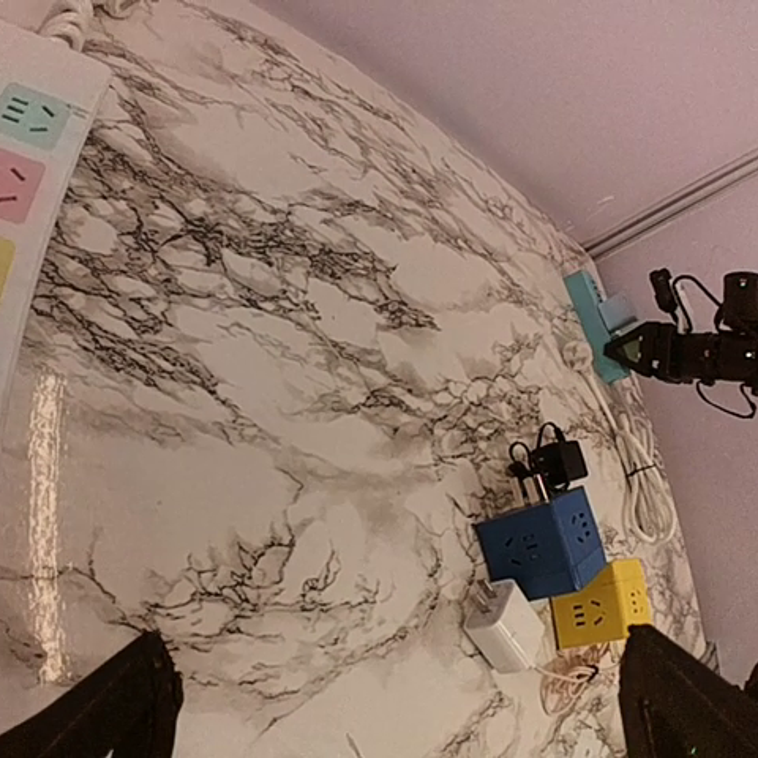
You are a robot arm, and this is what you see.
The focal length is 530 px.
Question: Of the two sideways gaps around the small white adapter located at [506, 630], is the gap to the left border the larger one?
Answer: yes

Question: From the camera's own point of view, is the yellow cube socket located at [597, 615] toward its right or left?
Answer: right

